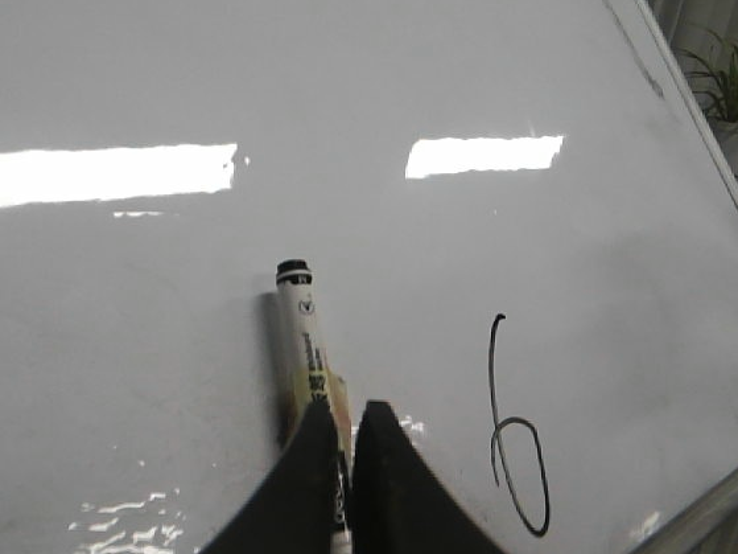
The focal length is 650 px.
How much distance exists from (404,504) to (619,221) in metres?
0.43

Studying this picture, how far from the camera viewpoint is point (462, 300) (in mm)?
353

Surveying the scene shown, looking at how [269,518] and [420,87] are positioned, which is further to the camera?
[420,87]

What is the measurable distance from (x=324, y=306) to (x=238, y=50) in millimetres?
137

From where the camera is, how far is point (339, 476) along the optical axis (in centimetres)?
9.1

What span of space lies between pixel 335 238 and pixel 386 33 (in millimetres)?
155

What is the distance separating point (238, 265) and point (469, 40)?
0.26m

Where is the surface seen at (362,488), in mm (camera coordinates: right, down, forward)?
(-1, 31, 97)

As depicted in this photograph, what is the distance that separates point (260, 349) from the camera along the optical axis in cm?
27.4

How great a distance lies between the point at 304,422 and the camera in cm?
10.2

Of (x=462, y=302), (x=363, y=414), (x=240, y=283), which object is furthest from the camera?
(x=462, y=302)

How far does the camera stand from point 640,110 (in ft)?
1.83

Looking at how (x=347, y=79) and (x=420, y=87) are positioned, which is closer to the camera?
(x=347, y=79)

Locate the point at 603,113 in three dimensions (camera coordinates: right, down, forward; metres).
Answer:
(0.184, -0.129, 0.518)

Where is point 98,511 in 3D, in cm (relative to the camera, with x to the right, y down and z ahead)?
(-9.1, 7.9, 22.0)

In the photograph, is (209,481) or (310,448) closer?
(310,448)

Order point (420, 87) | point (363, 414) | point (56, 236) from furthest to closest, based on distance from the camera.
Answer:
1. point (420, 87)
2. point (56, 236)
3. point (363, 414)

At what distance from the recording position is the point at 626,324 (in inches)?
16.92

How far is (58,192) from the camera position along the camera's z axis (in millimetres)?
248

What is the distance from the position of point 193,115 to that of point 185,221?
0.05 m

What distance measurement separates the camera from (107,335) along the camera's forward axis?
241 millimetres

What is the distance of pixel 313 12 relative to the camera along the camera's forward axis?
1.204 ft

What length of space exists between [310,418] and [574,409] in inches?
11.84
